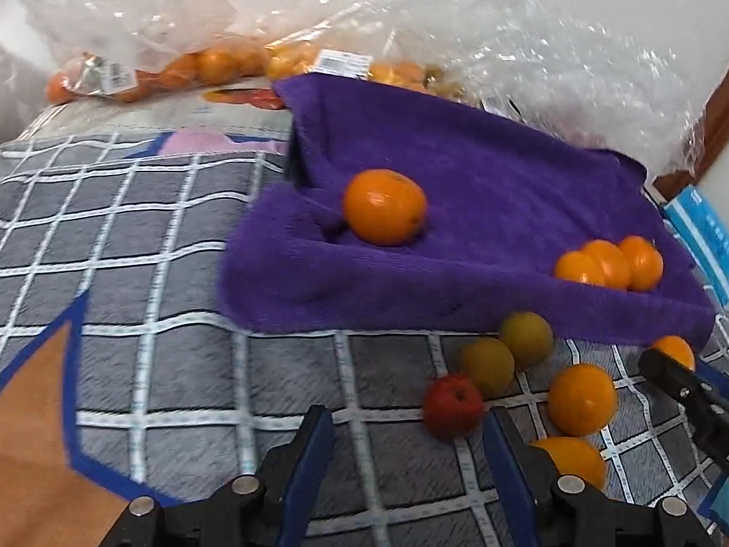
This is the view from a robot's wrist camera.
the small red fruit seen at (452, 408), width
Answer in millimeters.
The small red fruit seen at (452, 408): about 23 millimeters.

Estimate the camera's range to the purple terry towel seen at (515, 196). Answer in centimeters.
It's about 26.5 centimeters away.

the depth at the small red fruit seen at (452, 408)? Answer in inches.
The small red fruit seen at (452, 408) sits about 5.0 inches away.

